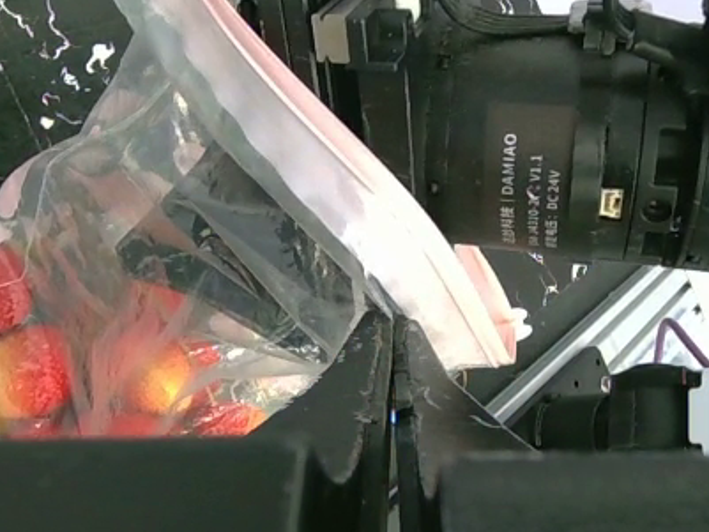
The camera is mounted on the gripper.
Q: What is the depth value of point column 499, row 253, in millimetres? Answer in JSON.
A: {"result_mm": 572}
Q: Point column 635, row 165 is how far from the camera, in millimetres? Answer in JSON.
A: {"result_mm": 141}
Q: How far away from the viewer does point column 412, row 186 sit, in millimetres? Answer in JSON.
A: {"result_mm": 155}
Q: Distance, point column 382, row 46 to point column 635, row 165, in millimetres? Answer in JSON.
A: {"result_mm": 59}
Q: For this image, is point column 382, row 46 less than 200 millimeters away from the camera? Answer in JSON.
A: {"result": true}
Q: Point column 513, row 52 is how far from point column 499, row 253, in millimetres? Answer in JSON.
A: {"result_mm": 432}
